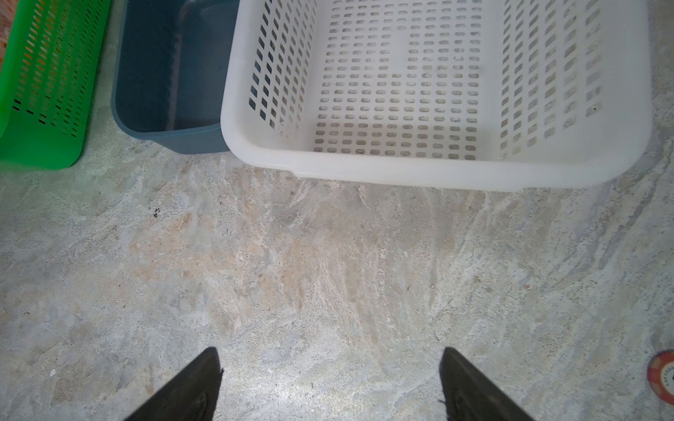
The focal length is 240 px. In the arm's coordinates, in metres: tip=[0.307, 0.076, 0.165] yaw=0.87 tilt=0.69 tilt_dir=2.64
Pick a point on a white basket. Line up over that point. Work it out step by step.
White basket: pixel (460, 94)
Going straight down, the gripper lands at: (351, 308)
Offset right in the picture ≈ 0.119 m
Offset up in the picture ≈ 0.210 m
Picture right, in the arm's axes = (cos(yaw), sin(yaw)) = (cos(0.87), sin(0.87)) = (0.645, 0.764)
Picture up, in the arm's axes = (-sin(yaw), cos(yaw)) = (-0.764, 0.645)
Move = offset right * picture right + offset up * picture up = 0.119 * (0.645, 0.764) + 0.210 * (-0.764, 0.645) = (-0.084, 0.226) m
Target = tip + move = (0.307, 0.076) + (-0.084, 0.226) = (0.223, 0.302) m
Distance to move = sqrt((-0.084)^2 + 0.226^2) = 0.241 m
Lined up to begin with (within 0.02 m)? 0.241 >= 0.02, so no
